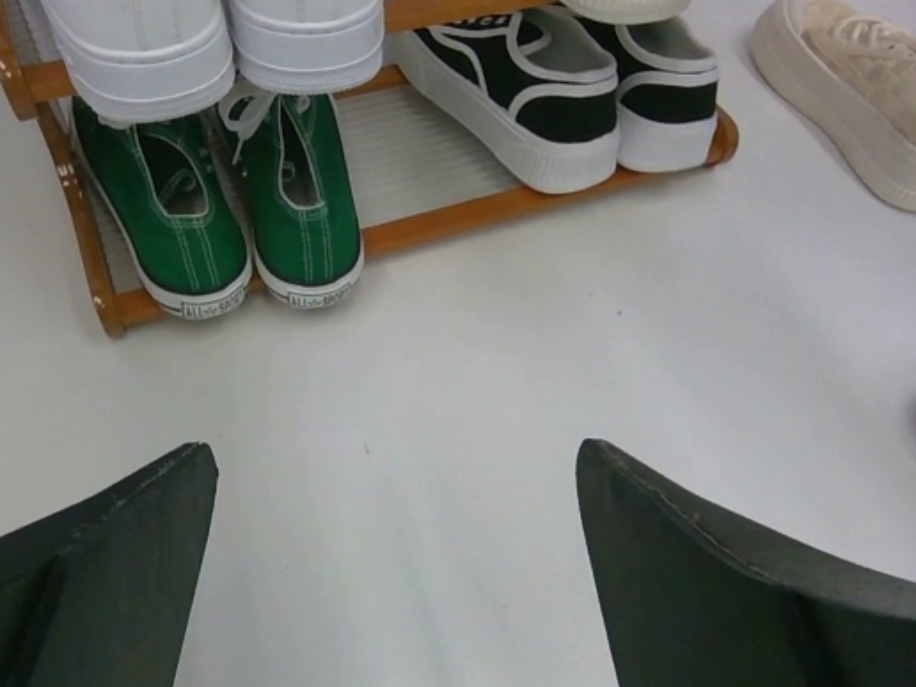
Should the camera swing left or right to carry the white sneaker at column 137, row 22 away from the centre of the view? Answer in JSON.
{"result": "right"}

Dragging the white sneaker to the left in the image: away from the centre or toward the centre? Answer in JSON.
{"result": "away from the centre"}

